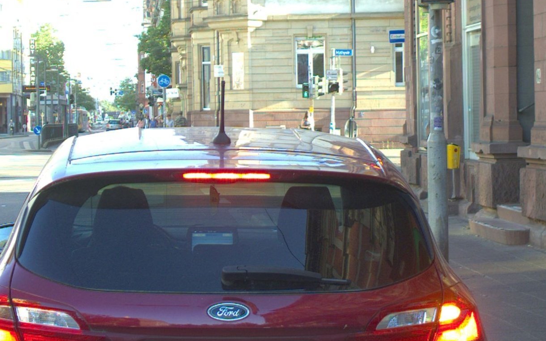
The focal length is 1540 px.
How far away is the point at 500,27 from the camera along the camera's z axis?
1778 cm

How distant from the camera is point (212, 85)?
69.7 meters

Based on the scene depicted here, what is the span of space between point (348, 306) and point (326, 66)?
59.0 meters

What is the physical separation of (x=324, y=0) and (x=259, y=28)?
291cm

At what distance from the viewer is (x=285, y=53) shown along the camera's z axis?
206 ft

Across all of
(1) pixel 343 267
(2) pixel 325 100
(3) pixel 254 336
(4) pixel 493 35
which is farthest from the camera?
(2) pixel 325 100

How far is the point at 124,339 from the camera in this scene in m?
4.14

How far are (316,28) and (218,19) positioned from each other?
412 cm

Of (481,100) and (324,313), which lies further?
(481,100)

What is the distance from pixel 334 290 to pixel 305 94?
2310 inches

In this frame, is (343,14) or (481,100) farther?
(343,14)

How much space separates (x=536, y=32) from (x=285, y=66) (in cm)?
4554

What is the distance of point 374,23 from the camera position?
62.4 metres

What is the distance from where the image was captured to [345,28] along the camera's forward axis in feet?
205

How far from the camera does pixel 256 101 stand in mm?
62987

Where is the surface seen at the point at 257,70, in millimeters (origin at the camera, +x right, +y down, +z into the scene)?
(-632, -4074, 62943)

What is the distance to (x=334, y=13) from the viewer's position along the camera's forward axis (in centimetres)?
6255

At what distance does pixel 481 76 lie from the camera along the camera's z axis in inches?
781

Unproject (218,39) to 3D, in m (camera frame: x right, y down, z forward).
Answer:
(-2.45, -5.90, 69.28)

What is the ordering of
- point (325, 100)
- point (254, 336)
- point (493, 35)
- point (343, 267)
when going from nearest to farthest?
1. point (254, 336)
2. point (343, 267)
3. point (493, 35)
4. point (325, 100)

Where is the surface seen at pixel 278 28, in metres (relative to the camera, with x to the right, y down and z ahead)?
(0.22, -5.79, 62.73)

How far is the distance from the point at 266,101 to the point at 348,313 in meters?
58.8
